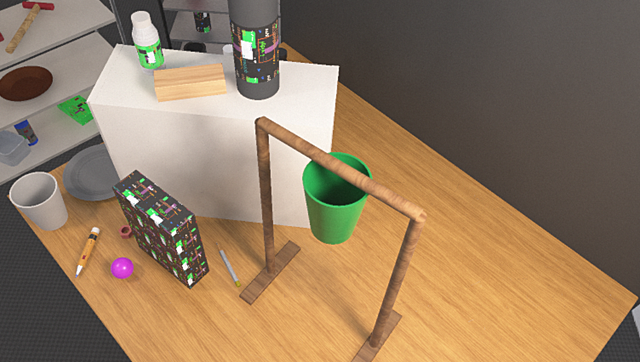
| the block at pixel (189, 82) depth | 34.8 inches |
| camera range to the ball at pixel (122, 268) | 39.8 inches |
| the cup at pixel (334, 193) vs the spot at (214, 48) farther | the spot at (214, 48) |
| the marker at pixel (87, 250) camera depth | 41.7 inches |
